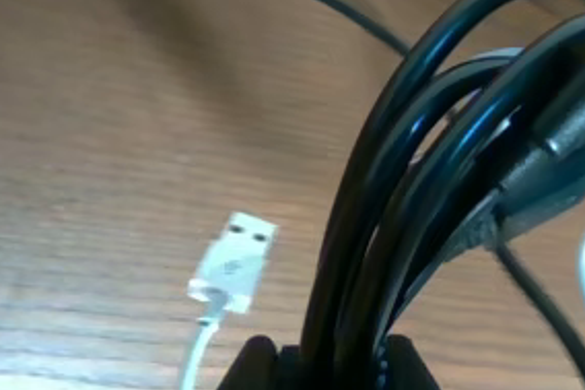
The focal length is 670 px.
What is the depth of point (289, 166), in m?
0.266
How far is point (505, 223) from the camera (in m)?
0.098
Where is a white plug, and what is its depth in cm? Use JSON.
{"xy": [229, 271], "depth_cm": 25.5}
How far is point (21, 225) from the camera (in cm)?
22.2
